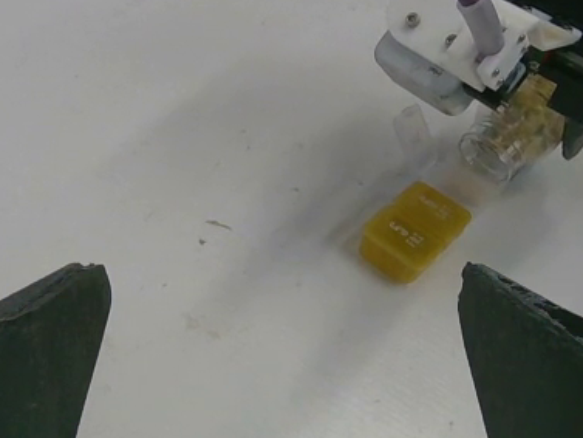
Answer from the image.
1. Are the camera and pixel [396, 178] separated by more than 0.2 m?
yep
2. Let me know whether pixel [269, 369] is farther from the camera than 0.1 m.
yep
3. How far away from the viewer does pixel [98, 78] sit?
approximately 0.434 m
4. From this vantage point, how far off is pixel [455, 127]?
approximately 0.443 m
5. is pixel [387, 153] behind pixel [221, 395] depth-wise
yep
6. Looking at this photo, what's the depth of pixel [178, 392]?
approximately 0.286 m
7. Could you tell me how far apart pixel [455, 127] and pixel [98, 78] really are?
approximately 0.262 m
